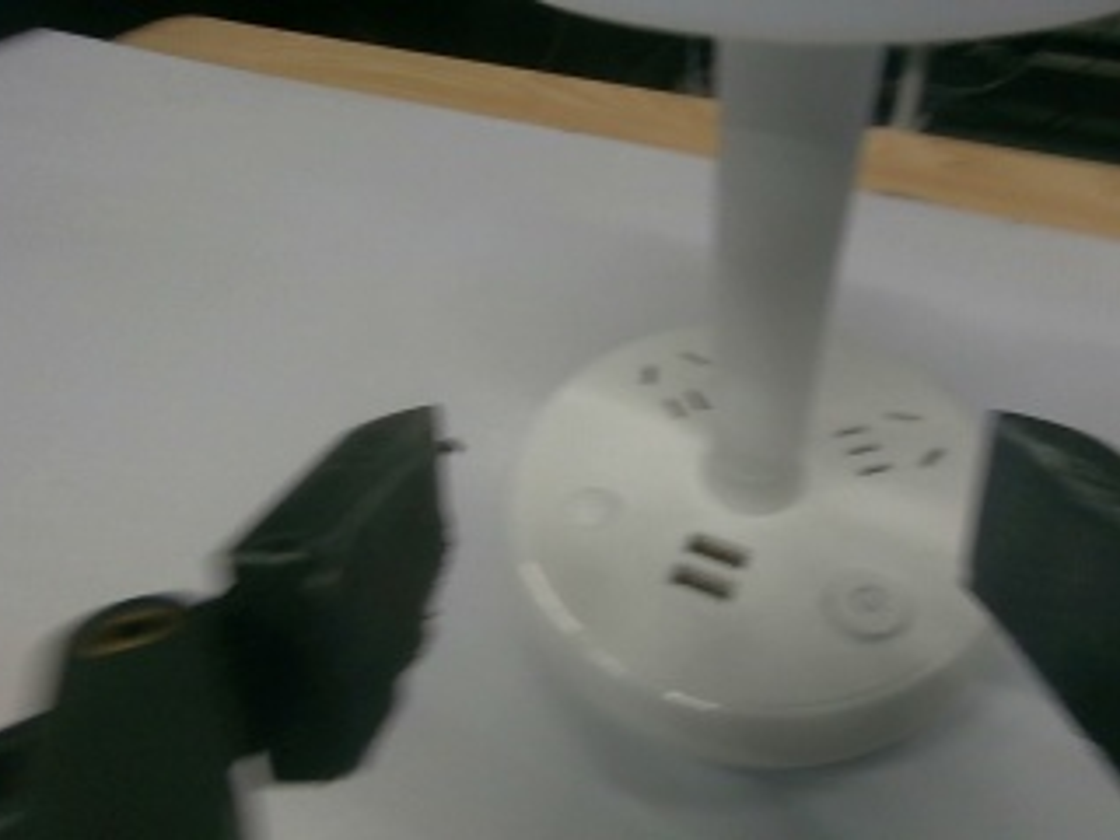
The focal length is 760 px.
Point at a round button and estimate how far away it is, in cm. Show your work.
Position in the image: (866, 610)
Edge pixels: (828, 585), (906, 624)
Size in pixels = √((906 − 828)² + (624 − 585)²) = 87 px
Real size ≈ 1.7 cm
Depth = focal length × real size / size in pixels = 760 × 1.7 / 87 = 14.9 cm
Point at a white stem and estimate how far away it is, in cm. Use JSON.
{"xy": [796, 89], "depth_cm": 10.6}
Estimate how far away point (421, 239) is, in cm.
30.6
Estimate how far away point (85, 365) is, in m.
0.262
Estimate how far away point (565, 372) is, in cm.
24.9
